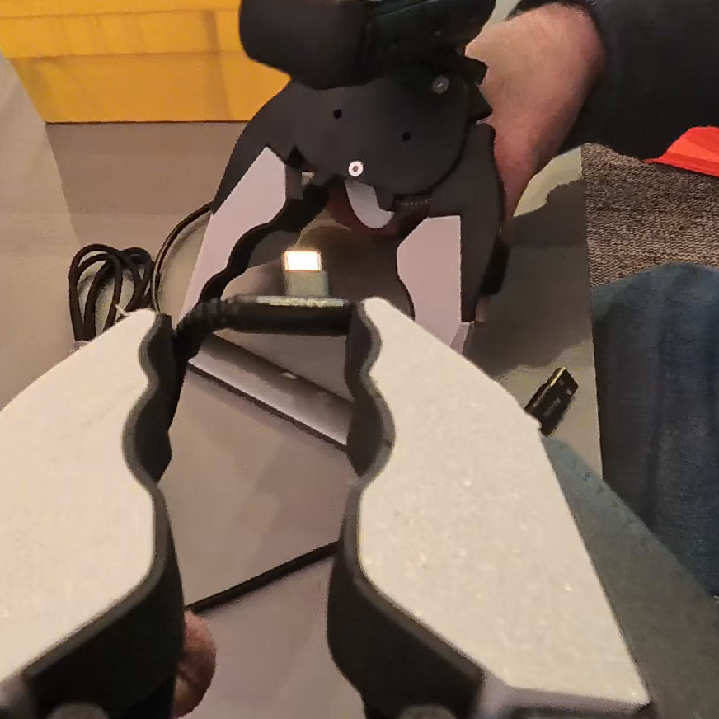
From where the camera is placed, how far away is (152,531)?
0.07 metres

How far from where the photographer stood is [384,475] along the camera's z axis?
8.7 centimetres

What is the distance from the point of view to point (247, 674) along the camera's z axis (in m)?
0.24

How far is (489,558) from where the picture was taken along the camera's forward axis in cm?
7.7

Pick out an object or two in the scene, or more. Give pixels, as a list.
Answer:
- cable plug (279, 308)

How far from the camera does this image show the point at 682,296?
411 mm

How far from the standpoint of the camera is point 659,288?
1.379ft

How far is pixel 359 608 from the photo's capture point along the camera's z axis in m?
0.07
